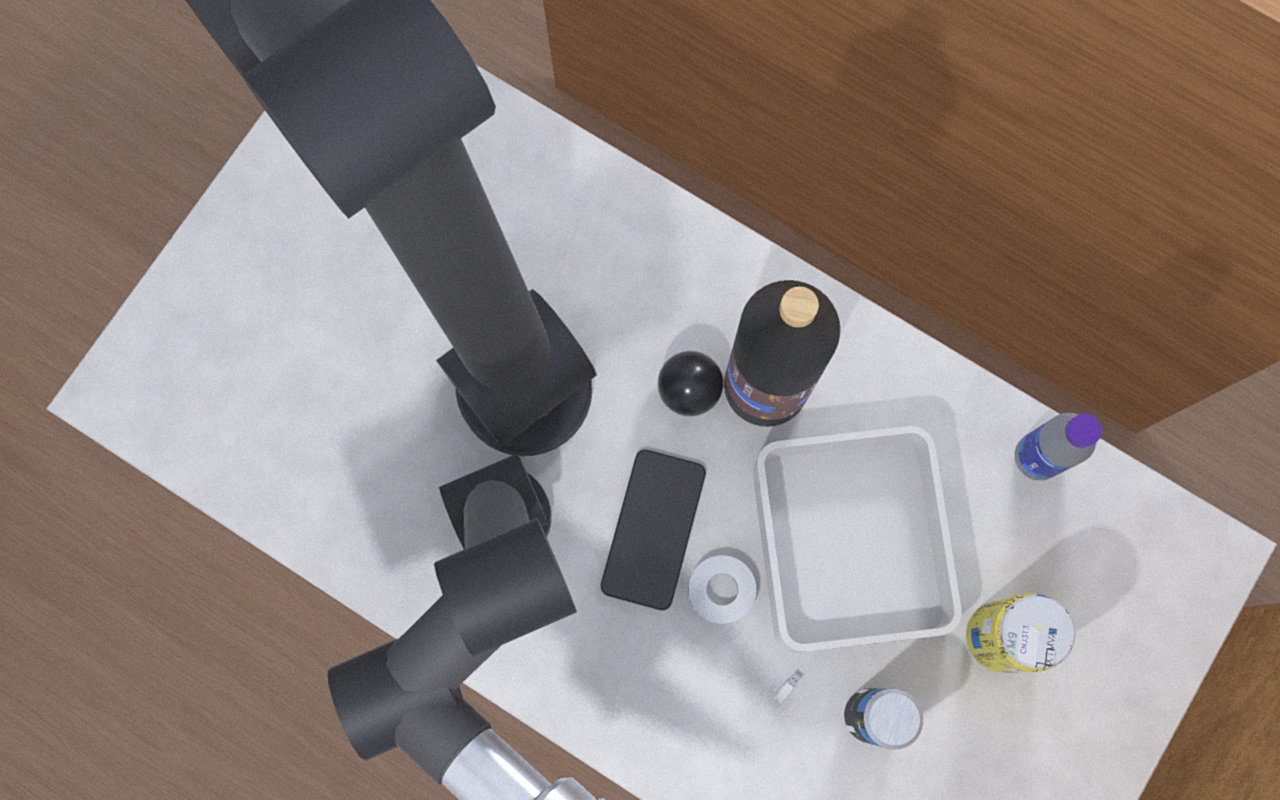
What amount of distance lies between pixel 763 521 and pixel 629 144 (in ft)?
3.97

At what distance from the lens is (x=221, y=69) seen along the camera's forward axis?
8.035 ft

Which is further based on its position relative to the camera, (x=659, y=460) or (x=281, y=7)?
(x=659, y=460)

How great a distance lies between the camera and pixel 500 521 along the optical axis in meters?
1.09

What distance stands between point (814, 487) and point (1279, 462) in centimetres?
126.2

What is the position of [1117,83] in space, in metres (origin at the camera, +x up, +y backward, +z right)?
(0.331, -1.451, 0.499)

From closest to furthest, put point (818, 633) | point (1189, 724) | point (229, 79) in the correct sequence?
point (818, 633) → point (1189, 724) → point (229, 79)

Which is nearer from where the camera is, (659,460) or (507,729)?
(659,460)

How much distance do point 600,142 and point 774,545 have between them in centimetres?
47.3

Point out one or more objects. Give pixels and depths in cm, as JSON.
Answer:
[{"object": "ball", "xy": [690, 383], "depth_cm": 136.5}]

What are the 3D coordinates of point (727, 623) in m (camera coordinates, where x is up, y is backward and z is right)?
(-0.222, -1.378, 0.087)

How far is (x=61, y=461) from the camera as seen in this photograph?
2.31 m

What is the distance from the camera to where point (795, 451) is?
4.573 feet

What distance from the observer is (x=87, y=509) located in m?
2.29

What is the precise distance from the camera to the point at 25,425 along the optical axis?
2322 mm

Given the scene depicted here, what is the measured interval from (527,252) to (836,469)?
0.39 m

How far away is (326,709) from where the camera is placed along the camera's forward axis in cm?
222.9

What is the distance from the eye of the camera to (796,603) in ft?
4.54
